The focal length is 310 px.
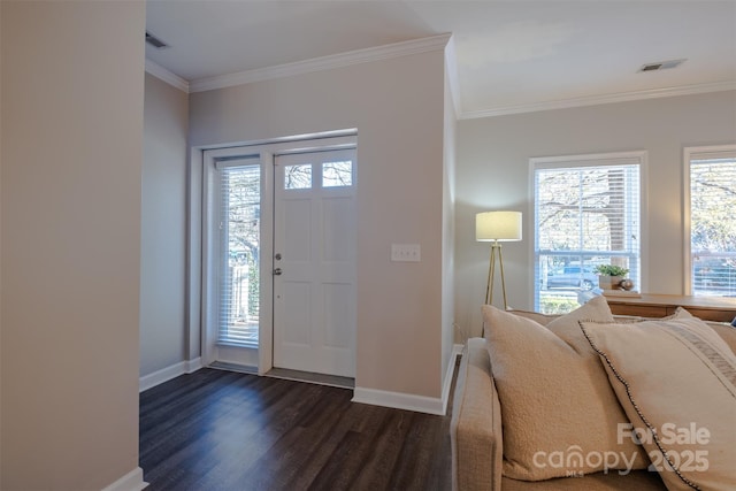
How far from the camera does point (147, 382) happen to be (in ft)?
8.57

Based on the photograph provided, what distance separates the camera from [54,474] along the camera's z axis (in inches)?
49.8

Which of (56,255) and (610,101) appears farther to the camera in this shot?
(610,101)

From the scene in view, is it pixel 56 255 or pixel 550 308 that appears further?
pixel 550 308

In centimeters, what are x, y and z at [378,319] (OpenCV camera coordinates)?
(8, 57, 241)

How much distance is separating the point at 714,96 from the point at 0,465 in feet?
17.4

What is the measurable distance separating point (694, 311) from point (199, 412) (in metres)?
3.76

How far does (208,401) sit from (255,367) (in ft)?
2.04

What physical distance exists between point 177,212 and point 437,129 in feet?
7.95

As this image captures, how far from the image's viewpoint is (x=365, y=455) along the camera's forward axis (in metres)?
1.79

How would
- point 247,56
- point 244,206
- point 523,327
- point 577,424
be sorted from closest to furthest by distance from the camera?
point 577,424
point 523,327
point 247,56
point 244,206

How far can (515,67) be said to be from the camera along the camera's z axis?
2645 millimetres

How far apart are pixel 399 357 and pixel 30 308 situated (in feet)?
6.61

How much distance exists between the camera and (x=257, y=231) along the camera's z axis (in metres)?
3.00

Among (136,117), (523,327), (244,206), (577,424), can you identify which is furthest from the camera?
(244,206)

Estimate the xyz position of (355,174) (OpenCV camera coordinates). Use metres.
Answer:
(-0.10, -0.61, 2.69)

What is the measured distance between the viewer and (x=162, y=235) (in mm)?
2752

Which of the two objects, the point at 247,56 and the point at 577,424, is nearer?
the point at 577,424

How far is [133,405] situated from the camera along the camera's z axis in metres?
1.58

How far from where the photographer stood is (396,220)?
2377 millimetres

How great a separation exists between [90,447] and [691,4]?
4113mm

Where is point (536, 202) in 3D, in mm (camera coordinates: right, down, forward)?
(1806, -456, 3344)

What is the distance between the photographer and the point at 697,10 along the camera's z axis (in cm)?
202
